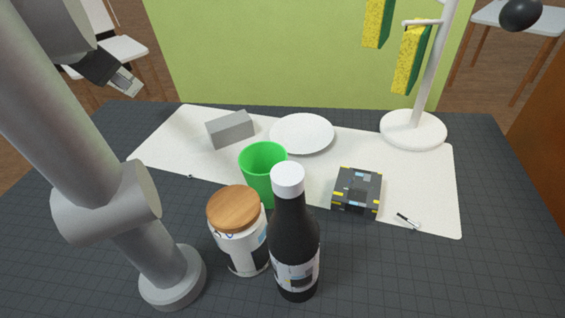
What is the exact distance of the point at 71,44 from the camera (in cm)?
21.6

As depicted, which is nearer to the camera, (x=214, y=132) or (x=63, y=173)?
(x=63, y=173)

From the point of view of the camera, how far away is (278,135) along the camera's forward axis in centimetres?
62.4

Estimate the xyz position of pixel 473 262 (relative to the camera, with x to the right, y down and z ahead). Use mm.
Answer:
(276, 150, 402)

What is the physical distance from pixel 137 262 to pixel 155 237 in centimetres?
3.7

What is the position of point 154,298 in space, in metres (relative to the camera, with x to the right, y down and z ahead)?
(-0.168, 0.184, 0.365)

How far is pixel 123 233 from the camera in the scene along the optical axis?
278 mm

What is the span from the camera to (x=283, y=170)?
0.24 m

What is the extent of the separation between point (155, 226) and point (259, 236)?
0.12 metres

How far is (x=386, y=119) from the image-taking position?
0.63 meters

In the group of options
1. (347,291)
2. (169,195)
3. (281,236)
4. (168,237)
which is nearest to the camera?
(281,236)

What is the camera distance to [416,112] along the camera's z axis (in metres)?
0.57

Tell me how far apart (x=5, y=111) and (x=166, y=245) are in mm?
210

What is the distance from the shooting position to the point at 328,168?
1.821 feet

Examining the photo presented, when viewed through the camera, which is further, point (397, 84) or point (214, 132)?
point (214, 132)

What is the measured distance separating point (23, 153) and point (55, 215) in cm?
6.6

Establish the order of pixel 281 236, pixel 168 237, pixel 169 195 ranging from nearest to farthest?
pixel 281 236
pixel 168 237
pixel 169 195

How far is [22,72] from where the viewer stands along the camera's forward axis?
17.0 cm

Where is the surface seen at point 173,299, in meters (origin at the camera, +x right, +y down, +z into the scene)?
(-0.144, 0.184, 0.364)

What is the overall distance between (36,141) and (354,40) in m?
0.91

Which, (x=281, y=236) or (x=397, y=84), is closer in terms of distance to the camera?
(x=281, y=236)

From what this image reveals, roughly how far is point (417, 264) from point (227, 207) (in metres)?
0.29

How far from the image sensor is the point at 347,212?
0.47 meters
